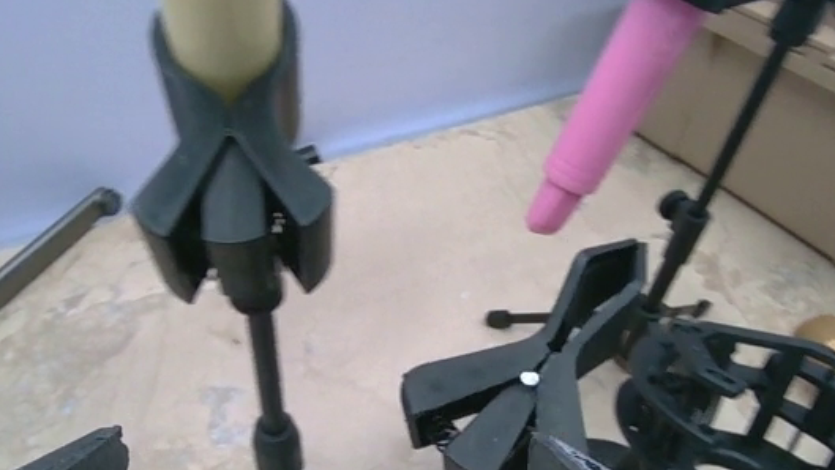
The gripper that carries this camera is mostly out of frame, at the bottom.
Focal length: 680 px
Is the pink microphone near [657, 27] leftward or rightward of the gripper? right
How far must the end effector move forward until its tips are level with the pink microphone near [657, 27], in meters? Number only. 0.223
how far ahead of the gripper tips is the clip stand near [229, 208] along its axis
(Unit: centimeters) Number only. 6.3
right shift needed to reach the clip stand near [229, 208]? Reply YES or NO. NO
